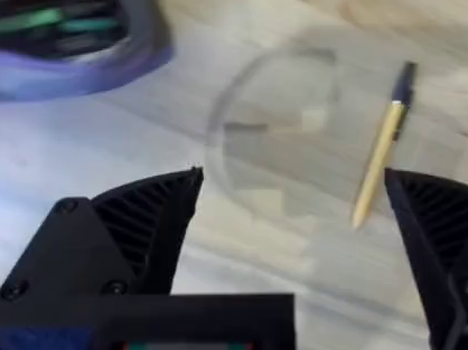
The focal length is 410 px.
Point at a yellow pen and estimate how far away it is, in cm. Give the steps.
Location: (382, 147)
Opposite edges: (356, 228), (413, 63)
Apparent span = √((413 - 356)² + (228 - 63)²) = 175 px
Physical span ≈ 14.8 cm
Distance from the camera = focal length · physical span / apparent span = 410 · 14.8 / 175 = 34.7 cm
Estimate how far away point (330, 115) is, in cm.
34.1
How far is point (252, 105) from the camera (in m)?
0.339
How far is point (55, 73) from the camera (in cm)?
25.9
